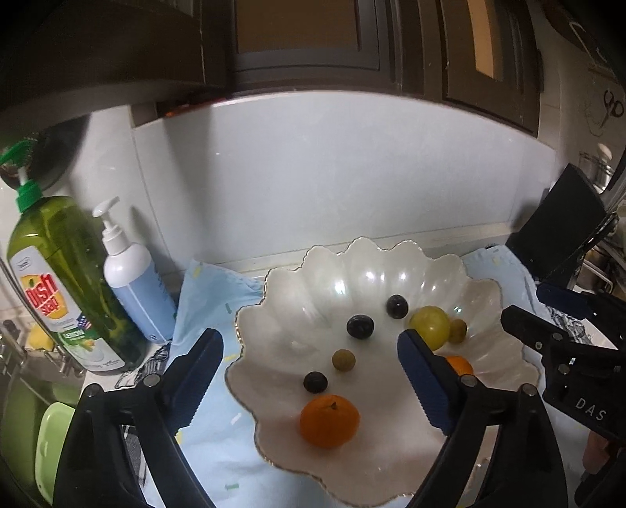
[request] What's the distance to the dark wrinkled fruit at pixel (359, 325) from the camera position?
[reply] 24 centimeters
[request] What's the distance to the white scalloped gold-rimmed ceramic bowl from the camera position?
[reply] 25 centimeters
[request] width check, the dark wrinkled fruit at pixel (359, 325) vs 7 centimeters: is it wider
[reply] no
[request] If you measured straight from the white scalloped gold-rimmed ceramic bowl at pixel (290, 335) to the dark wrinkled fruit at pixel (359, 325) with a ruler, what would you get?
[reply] 7 centimeters
